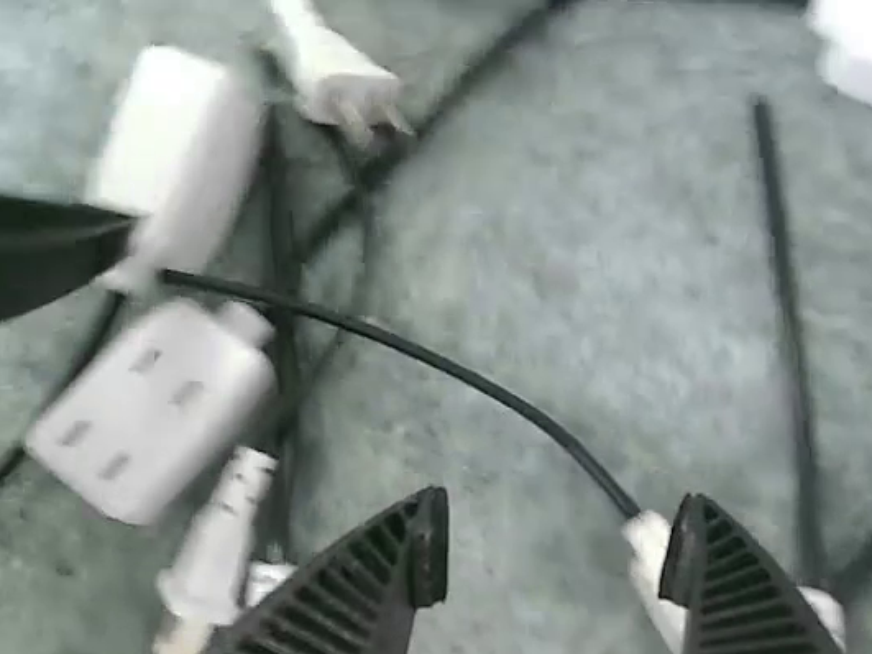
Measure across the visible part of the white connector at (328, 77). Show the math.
Real size ≈ 2.2 cm
Endpoints: (300, 110), (354, 48)
Apparent size = √((354 - 300)² + (110 - 48)²) = 82 px
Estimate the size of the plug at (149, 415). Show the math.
Real size ≈ 5.6 cm
Endpoints: (76, 492), (250, 310)
Apparent size = √((250 - 76)² + (492 - 310)²) = 252 px
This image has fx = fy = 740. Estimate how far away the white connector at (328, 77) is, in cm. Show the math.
Distance = focal length × real size / apparent size = 740 × 2.2 / 82 = 19.9 cm
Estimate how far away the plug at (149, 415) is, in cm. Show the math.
Distance = focal length × real size / apparent size = 740 × 5.6 / 252 = 16.4 cm
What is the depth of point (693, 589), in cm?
10.4
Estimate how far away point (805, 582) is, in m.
0.185
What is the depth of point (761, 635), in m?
0.094
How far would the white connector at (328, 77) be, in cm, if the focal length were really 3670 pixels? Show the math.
Distance = focal length × real size / apparent size = 3670 × 2.2 / 82 = 98.5 cm
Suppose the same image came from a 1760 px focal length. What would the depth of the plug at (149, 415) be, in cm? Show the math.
Distance = focal length × real size / apparent size = 1760 × 5.6 / 252 = 39.1 cm
